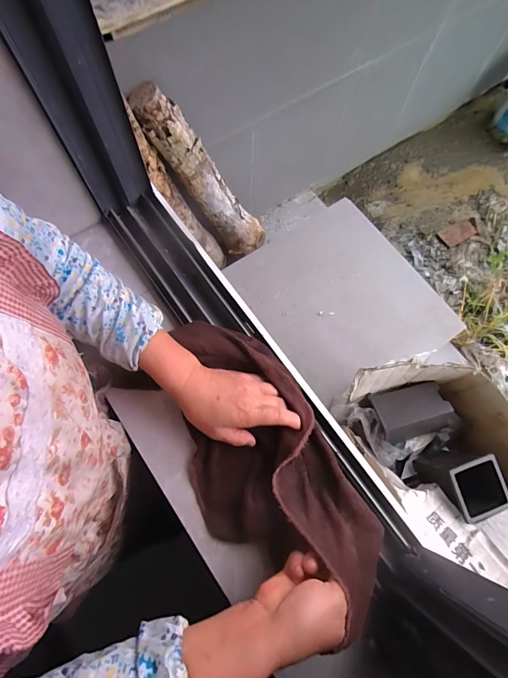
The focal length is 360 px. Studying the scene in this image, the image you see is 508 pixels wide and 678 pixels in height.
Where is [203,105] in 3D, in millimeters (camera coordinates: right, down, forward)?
(-230, -1067, 1630)

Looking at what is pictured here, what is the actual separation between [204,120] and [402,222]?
106.6cm

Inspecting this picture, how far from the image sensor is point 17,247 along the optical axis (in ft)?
0.785

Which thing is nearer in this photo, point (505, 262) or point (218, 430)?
point (218, 430)

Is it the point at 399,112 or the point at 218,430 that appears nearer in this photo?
the point at 218,430

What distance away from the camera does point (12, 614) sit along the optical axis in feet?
0.733

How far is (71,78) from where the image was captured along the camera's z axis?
15.87 inches

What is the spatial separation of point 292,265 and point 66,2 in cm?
86.4

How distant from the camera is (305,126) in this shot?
144.2 cm

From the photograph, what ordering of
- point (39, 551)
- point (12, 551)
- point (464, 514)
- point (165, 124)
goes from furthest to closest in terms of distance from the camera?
point (165, 124) → point (464, 514) → point (39, 551) → point (12, 551)

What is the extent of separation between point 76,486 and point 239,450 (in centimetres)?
23.0

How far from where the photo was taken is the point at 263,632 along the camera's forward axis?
0.302 metres

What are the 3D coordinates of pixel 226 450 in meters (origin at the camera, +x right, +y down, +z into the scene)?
(-0.036, 0.149, 0.478)

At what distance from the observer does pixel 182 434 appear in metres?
0.488

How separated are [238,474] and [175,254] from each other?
0.352 m

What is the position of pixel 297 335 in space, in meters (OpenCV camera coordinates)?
(0.134, -0.011, 1.093)

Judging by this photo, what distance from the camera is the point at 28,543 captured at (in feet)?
0.761

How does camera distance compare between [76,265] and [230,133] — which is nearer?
[76,265]

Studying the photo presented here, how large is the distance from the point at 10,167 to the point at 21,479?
40.5 cm

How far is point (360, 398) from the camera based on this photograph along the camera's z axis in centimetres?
90.4

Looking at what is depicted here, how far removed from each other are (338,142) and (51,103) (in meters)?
1.349

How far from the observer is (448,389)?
93.5 cm

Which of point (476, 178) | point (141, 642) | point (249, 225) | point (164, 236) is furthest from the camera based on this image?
point (476, 178)
